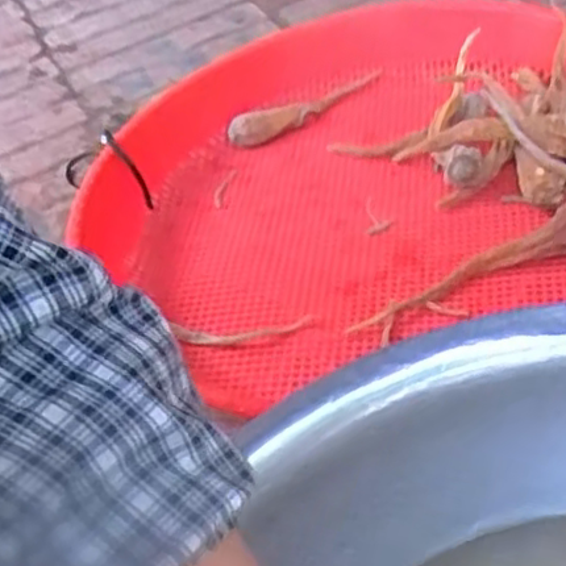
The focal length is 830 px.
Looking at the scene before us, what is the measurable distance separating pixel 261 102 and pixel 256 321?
285mm

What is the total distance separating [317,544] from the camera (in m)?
0.409

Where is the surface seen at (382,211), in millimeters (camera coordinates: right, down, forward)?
(88, -62, 727)

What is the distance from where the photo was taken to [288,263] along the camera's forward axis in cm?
67.9

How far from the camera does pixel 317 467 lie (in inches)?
15.71

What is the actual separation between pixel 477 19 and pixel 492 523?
52.9cm

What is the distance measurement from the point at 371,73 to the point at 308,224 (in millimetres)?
214

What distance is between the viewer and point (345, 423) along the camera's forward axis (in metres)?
0.397

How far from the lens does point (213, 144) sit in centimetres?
83.3

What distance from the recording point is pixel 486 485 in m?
0.426

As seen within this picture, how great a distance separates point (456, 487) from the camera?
1.389 ft

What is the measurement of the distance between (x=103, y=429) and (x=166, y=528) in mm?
40

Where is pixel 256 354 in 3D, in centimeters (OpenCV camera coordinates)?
(-1.9, 5.4, 63.1)

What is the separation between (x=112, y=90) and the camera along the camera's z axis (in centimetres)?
96.9

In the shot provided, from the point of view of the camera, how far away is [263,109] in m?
0.833

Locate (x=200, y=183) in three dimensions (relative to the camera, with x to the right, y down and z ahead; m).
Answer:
(-0.073, -0.090, 0.809)

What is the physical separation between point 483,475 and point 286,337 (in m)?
0.236

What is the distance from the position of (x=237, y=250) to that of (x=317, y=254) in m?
0.078
